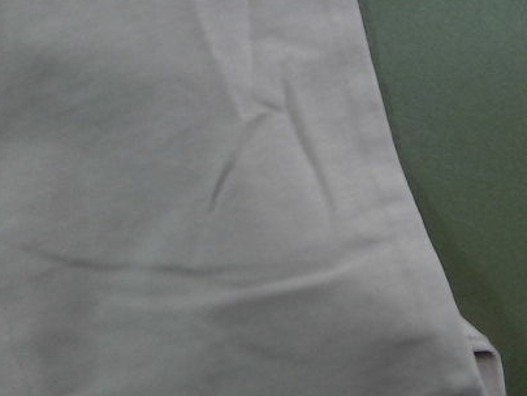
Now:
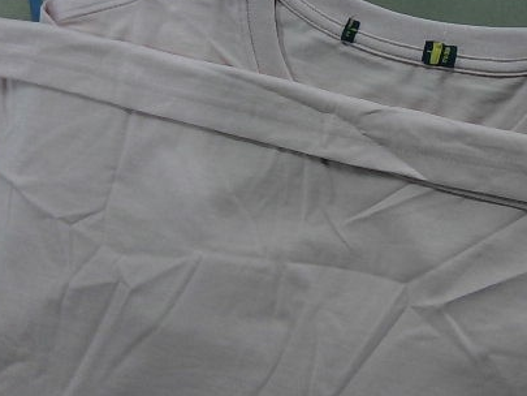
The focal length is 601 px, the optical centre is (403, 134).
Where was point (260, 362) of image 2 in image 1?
out of view
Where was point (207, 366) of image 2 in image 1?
out of view
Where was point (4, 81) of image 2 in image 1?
out of view
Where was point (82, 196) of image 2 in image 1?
out of view
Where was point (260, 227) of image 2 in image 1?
out of view
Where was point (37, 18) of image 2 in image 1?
out of view
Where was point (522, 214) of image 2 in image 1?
out of view
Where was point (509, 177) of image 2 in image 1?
out of view
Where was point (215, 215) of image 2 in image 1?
out of view
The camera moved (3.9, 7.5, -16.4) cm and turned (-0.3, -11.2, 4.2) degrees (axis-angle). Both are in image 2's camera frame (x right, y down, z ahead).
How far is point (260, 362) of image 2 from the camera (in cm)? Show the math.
Same point in image 1: out of view, so can't triangulate
Depth ≈ 32.5 cm
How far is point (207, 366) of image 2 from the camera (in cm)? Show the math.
Same point in image 1: out of view, so can't triangulate
Depth ≈ 33.1 cm
